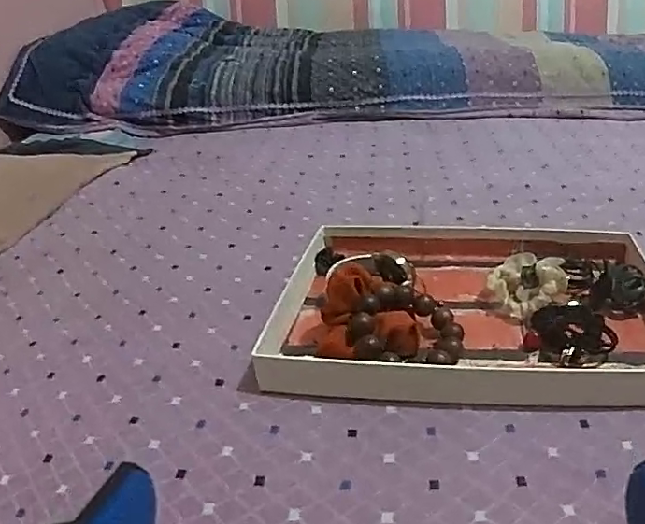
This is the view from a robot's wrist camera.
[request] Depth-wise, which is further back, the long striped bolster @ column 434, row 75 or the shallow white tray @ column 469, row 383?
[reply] The long striped bolster.
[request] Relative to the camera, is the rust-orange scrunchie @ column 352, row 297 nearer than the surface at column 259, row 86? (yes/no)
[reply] Yes.
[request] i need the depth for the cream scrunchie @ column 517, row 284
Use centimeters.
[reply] 51.1 centimeters.
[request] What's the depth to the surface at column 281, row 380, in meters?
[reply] 0.421 meters.
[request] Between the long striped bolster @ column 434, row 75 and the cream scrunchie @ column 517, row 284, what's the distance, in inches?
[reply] 30.7 inches.
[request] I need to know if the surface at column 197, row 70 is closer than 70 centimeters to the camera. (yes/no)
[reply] No.
